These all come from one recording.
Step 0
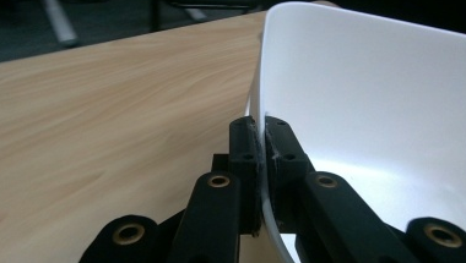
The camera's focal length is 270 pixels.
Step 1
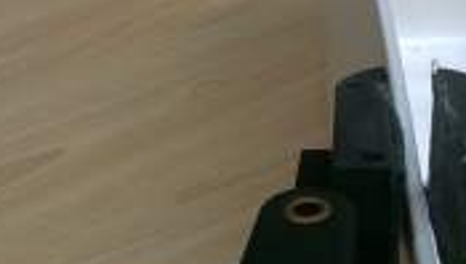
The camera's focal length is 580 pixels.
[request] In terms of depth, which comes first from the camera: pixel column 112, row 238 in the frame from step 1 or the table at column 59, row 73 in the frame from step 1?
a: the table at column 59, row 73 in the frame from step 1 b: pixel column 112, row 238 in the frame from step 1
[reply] b
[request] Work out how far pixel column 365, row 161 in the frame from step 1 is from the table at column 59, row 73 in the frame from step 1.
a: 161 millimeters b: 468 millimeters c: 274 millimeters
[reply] c
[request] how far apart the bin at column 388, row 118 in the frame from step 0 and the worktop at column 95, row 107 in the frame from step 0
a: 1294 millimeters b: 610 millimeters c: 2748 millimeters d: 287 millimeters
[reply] d
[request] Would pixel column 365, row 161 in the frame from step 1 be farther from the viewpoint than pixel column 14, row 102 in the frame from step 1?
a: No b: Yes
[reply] a
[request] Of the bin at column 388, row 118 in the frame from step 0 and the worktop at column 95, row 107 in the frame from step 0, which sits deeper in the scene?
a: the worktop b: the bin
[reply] a
